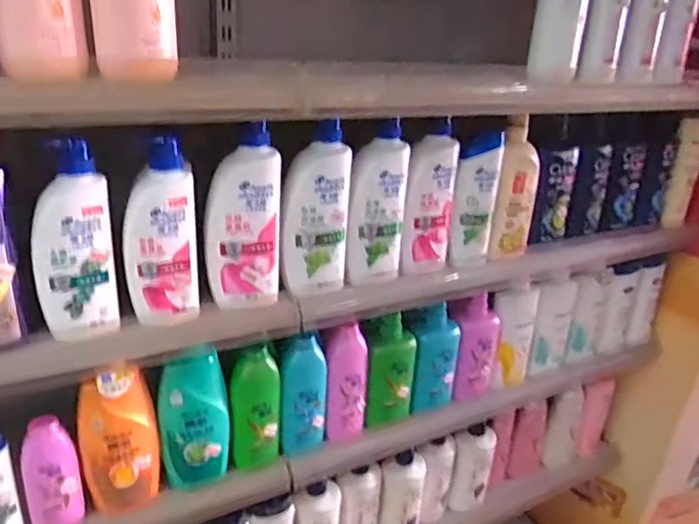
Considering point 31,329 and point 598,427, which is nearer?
point 31,329

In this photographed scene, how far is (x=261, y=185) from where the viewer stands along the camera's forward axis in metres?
0.67

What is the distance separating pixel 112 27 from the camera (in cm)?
53.9

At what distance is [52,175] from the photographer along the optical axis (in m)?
0.61

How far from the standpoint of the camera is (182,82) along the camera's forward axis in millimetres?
828

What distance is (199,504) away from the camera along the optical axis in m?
0.85

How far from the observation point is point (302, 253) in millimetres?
746

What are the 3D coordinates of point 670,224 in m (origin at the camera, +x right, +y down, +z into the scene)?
(0.605, -0.071, 1.088)

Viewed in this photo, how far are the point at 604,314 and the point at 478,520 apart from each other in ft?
1.71

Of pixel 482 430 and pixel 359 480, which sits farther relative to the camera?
pixel 482 430

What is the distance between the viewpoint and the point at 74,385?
26.86 inches

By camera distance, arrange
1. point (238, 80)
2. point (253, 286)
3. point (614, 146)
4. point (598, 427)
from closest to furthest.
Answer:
point (253, 286)
point (238, 80)
point (614, 146)
point (598, 427)

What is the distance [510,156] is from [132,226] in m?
0.54

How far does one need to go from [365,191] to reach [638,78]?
45.3 centimetres

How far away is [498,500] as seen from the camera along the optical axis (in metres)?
1.29

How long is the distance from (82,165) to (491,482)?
3.416ft

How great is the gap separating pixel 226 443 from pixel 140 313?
0.802 feet

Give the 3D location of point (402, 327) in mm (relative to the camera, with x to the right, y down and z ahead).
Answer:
(85, 105, 927)

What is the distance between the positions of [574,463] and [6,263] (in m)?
1.30

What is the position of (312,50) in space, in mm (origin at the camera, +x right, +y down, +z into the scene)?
(-75, -430, 1169)

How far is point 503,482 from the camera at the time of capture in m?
1.29

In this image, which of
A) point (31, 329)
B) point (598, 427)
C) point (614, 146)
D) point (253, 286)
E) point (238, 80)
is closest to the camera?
point (31, 329)

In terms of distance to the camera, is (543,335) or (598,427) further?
(598,427)
